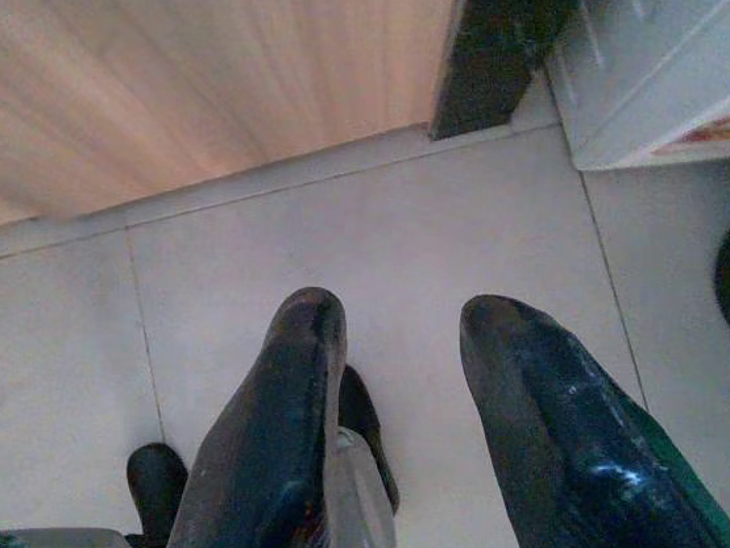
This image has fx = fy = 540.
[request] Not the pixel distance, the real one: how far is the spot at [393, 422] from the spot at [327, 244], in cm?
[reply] 23.1 centimeters
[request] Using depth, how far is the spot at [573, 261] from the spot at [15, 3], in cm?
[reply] 59.7 centimeters
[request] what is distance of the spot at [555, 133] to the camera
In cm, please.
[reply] 67.8 centimeters
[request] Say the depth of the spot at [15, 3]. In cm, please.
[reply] 29.5 centimeters
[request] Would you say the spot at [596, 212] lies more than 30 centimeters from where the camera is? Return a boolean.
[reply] True
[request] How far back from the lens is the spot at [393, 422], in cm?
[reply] 64.0 centimeters
